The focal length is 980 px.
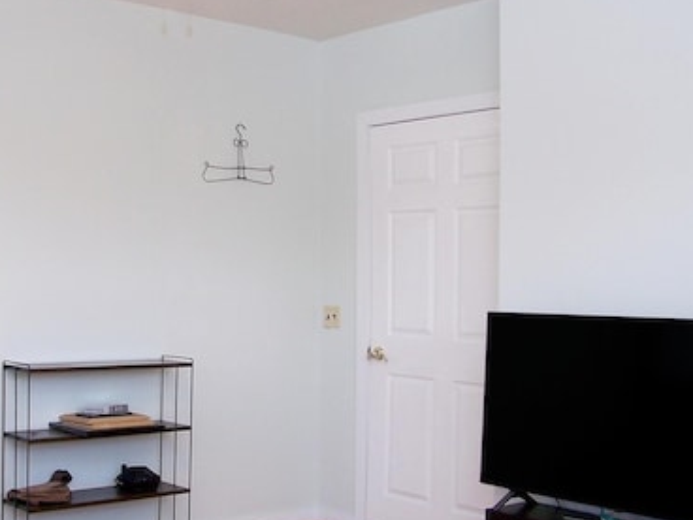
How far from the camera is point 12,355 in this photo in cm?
413

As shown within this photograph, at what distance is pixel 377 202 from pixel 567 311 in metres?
1.44

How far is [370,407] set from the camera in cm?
500

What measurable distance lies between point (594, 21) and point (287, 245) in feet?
6.64

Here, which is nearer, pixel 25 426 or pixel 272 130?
pixel 25 426

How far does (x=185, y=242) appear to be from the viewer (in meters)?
4.77

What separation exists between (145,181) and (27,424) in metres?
1.26

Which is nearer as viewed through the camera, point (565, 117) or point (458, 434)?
point (565, 117)

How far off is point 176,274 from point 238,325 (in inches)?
17.7

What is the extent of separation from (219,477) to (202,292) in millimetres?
932

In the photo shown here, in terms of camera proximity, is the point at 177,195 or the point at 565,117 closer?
the point at 565,117

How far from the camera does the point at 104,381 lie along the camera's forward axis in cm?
442

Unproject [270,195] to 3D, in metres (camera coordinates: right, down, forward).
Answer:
(-0.40, -0.34, 5.11)

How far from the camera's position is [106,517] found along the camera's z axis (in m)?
4.42

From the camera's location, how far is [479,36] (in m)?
4.55

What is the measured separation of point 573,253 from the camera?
383 cm

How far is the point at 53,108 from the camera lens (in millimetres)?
4297

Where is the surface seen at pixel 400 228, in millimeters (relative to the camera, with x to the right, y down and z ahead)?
(261, -152, 4902)

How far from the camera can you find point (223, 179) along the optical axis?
4.92 meters

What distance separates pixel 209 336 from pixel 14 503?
1292mm

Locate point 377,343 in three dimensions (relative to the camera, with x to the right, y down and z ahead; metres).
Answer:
(0.15, 0.42, 4.98)
